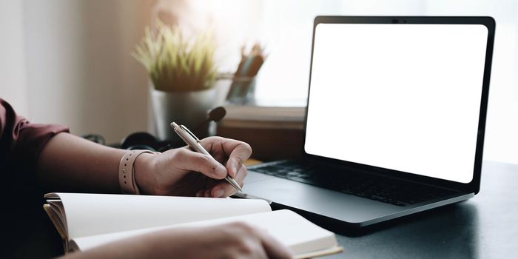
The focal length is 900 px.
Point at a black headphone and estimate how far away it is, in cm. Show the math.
Pixel: (167, 143)
Edges: (121, 148), (226, 114)
Span in the image = √((226 - 121)² + (148 - 114)²) = 110 px
Physical span ≈ 17.6 cm
Distance = focal length × physical span / span in the image = 900 × 17.6 / 110 = 144.0 cm
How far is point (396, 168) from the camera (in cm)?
119.0
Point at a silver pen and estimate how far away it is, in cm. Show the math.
Pixel: (198, 147)
Edges: (172, 122), (242, 191)
Span in the image = √((242 - 172)² + (191 - 122)²) = 98 px
Physical span ≈ 12.2 cm
Distance = focal length × physical span / span in the image = 900 × 12.2 / 98 = 112.0 cm
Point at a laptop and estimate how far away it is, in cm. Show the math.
Pixel: (385, 120)
Edges: (299, 212), (485, 18)
Span in the image = √((485 - 299)² + (212 - 18)²) = 269 px
Physical span ≈ 35.4 cm
Distance = focal length × physical span / span in the image = 900 × 35.4 / 269 = 118.4 cm
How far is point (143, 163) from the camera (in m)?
1.13
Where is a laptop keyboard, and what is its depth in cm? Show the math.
Pixel: (355, 183)
Edges: (251, 167), (453, 192)
Span in the image = √((453 - 251)² + (192 - 167)²) = 204 px
Physical span ≈ 26.3 cm
Distance = focal length × physical span / span in the image = 900 × 26.3 / 204 = 116.0 cm
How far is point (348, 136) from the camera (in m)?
1.26
